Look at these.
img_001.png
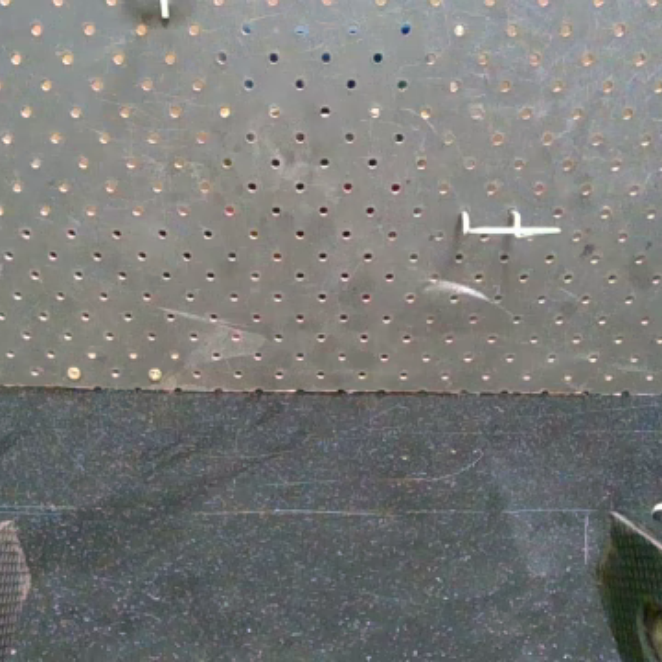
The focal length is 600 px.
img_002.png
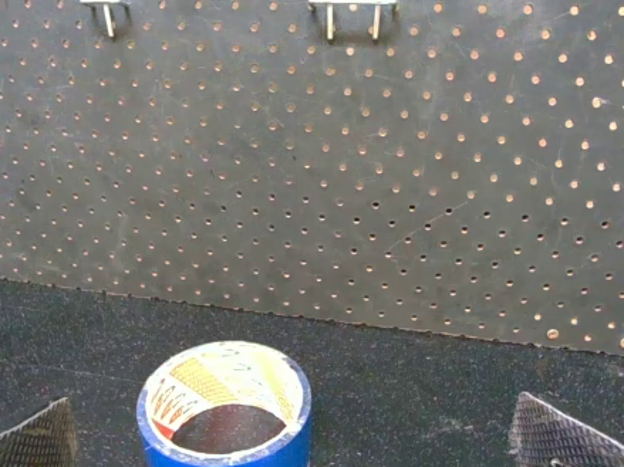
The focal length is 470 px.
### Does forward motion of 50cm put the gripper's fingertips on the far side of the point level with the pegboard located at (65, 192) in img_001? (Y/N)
Y.

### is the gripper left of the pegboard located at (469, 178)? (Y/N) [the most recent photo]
Y.

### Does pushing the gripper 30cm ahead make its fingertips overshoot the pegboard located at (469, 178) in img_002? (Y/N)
Y.

